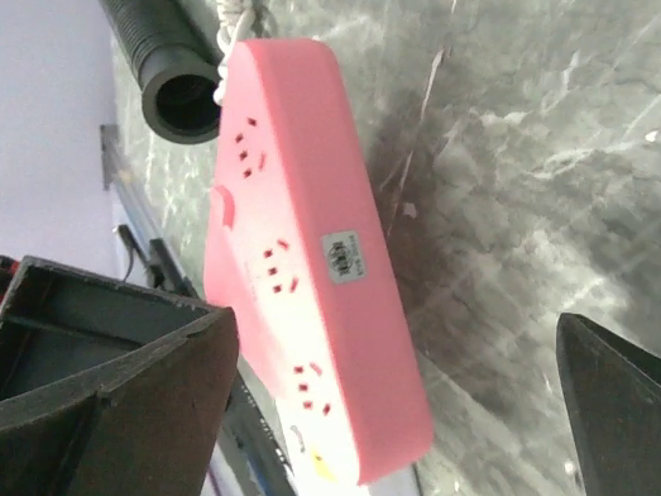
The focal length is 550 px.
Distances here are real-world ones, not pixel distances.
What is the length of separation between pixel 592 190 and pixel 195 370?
113 mm

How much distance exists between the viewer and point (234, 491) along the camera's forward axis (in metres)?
0.54

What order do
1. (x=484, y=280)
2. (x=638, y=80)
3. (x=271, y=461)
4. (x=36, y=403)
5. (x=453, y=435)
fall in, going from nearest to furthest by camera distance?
(x=36, y=403) → (x=638, y=80) → (x=484, y=280) → (x=453, y=435) → (x=271, y=461)

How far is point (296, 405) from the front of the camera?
20.1 cm

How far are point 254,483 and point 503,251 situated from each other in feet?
1.20

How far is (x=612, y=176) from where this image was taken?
0.14 meters

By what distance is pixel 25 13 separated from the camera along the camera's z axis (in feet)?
1.97

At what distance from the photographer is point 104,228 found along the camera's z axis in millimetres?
808

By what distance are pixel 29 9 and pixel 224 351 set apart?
1.930 ft

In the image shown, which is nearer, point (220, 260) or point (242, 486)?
point (220, 260)

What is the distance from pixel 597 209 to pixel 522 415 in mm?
81

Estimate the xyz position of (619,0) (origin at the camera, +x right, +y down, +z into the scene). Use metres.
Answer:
(0.072, -0.062, 0.128)

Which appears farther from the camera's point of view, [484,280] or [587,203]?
[484,280]

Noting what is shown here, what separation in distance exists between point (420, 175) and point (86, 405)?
5.87 inches

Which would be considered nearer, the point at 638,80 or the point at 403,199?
the point at 638,80

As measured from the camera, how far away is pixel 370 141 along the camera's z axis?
0.772ft

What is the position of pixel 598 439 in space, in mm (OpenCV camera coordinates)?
(56, 40, 106)

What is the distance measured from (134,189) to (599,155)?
605 mm

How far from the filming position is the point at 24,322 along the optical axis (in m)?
0.23

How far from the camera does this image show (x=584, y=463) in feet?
0.38

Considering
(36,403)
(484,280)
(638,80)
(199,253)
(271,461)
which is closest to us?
(36,403)

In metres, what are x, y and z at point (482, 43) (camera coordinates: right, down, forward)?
(0.049, -0.066, 0.171)

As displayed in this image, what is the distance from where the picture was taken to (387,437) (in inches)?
6.71
